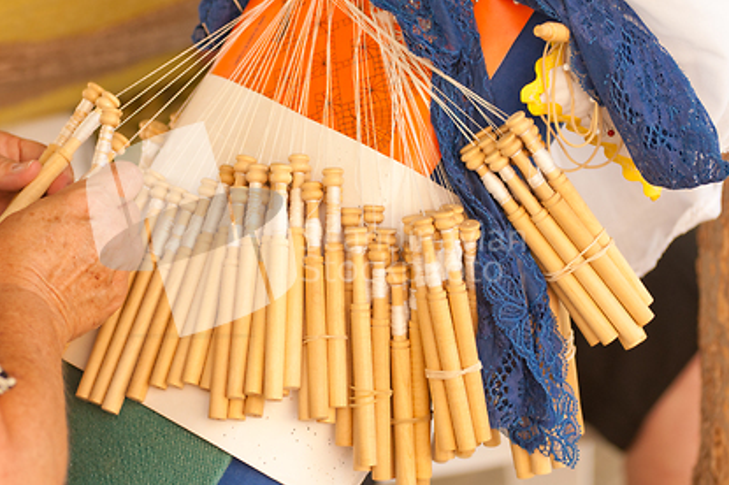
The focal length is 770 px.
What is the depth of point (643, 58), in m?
0.363
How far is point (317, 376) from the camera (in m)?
0.364
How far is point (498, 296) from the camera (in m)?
0.368
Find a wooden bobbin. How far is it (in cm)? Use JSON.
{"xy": [362, 355], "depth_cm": 37.1}
